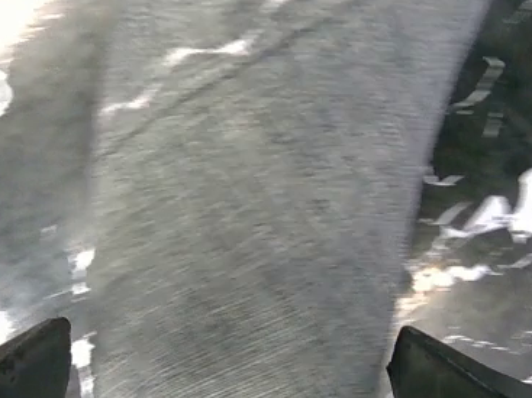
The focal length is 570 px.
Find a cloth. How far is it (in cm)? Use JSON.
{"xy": [290, 49], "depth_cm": 13.0}
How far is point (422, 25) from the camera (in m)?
0.126
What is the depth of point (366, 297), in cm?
14.0
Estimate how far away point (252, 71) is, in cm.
13.2
